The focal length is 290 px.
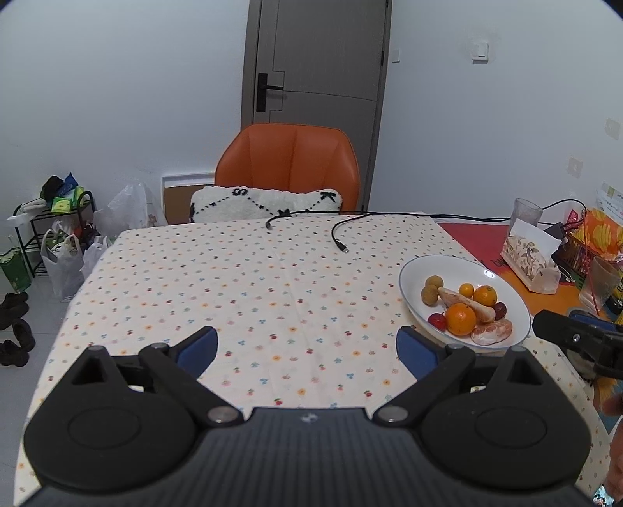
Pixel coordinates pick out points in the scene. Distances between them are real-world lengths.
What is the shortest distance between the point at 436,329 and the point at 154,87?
1.775 metres

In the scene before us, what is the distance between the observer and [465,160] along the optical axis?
1.075 meters

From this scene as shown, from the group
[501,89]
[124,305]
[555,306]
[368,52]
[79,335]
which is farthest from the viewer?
[368,52]

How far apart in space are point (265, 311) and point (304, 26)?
1.703m

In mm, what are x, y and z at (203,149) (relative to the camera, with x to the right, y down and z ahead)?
(-631, -664, 1557)

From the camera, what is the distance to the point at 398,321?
360 millimetres

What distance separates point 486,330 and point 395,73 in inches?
67.18

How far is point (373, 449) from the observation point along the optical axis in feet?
0.159

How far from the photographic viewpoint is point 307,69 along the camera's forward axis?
1.443 meters

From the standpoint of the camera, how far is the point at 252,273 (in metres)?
0.428

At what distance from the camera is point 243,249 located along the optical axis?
48.7 centimetres

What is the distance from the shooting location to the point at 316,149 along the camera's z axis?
914 mm

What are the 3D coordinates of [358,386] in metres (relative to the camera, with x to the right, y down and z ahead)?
(0.051, 0.128, 0.273)

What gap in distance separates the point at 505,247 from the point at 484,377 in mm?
592

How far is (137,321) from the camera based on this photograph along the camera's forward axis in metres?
0.316

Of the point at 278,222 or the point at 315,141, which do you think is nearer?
the point at 278,222

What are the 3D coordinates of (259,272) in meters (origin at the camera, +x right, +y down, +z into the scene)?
(-0.074, 0.018, 0.432)

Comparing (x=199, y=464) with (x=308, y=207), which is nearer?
(x=199, y=464)

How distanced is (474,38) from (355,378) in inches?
53.76

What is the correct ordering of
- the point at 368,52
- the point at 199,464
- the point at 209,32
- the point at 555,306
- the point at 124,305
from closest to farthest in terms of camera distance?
the point at 199,464 → the point at 124,305 → the point at 555,306 → the point at 209,32 → the point at 368,52

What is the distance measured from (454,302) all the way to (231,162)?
2.620 feet

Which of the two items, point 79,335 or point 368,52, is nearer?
point 79,335

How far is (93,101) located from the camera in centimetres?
117.2
